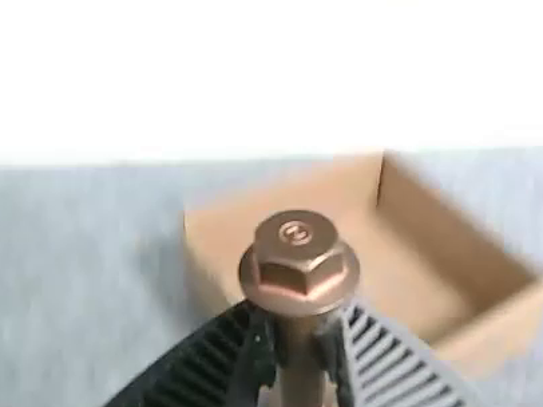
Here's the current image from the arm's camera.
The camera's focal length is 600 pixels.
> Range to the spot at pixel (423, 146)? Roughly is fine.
Approx. 52 cm
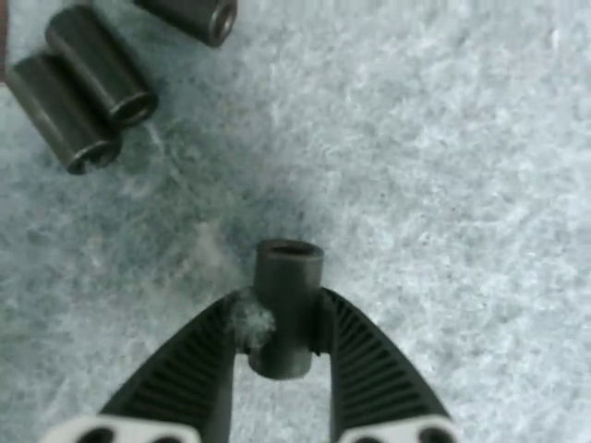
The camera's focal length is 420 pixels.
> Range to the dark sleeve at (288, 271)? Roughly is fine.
Approx. 11 cm
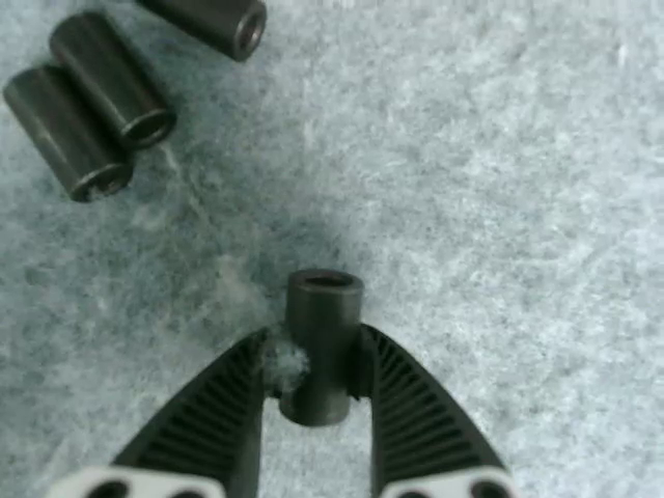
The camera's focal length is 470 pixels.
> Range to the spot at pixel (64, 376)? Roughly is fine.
Approx. 13 cm
